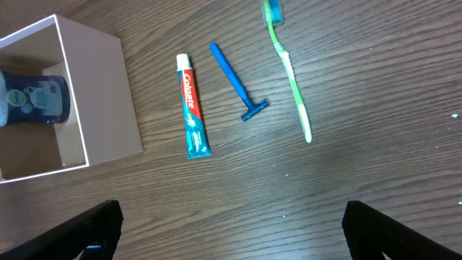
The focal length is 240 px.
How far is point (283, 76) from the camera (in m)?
0.303
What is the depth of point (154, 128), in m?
0.368
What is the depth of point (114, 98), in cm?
33.6
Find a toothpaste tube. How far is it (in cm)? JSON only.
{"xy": [199, 150], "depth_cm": 33.2}
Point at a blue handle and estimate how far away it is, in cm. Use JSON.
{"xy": [217, 53], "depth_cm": 31.5}
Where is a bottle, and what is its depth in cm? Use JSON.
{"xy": [34, 94], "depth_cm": 35.4}
